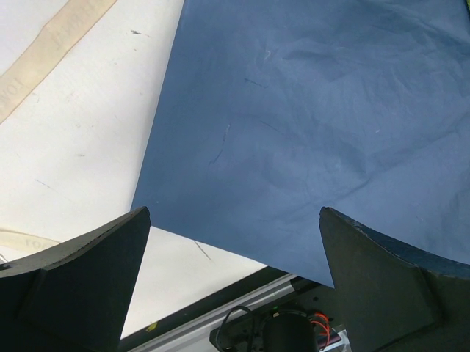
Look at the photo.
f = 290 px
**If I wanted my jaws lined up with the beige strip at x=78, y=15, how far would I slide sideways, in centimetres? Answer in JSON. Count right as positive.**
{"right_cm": -13.4}

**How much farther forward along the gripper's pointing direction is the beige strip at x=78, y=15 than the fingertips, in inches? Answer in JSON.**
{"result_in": 6.8}

